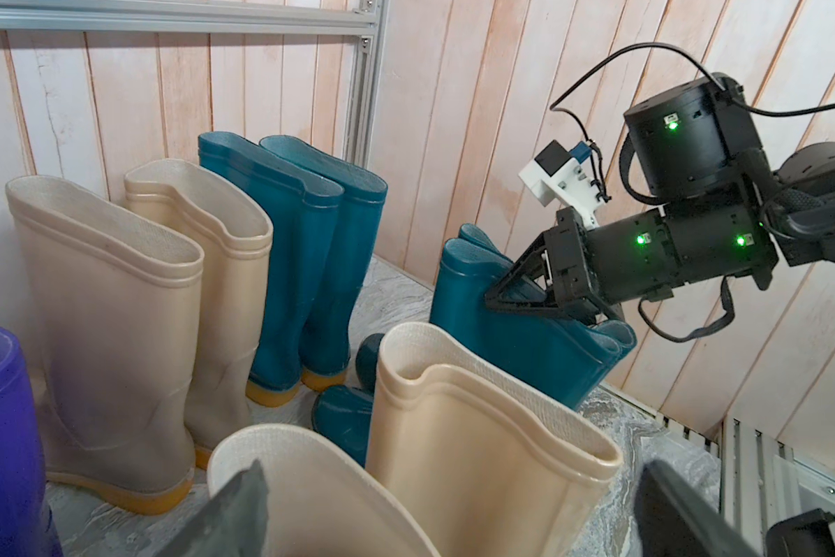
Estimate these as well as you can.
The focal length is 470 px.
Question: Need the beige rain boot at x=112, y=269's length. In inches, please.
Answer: ~10.5 inches.

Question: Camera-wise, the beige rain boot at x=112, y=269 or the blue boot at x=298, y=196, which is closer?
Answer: The beige rain boot.

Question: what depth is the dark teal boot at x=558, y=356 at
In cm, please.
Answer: ~37.2 centimeters.

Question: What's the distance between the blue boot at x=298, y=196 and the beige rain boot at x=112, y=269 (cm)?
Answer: ~15.8 centimeters.

